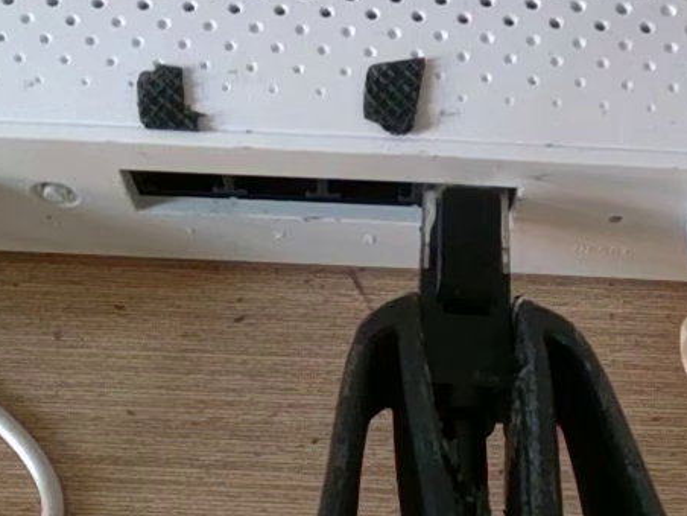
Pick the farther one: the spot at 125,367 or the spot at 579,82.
The spot at 125,367.
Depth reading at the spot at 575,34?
Approx. 13.9 centimetres.
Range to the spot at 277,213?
Approx. 15.0 centimetres.
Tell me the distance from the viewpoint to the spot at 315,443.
Approx. 15.0 centimetres.
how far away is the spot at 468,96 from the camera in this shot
Approx. 13.5 centimetres.
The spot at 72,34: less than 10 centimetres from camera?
No.
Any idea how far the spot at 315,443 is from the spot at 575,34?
Approx. 7.0 centimetres.
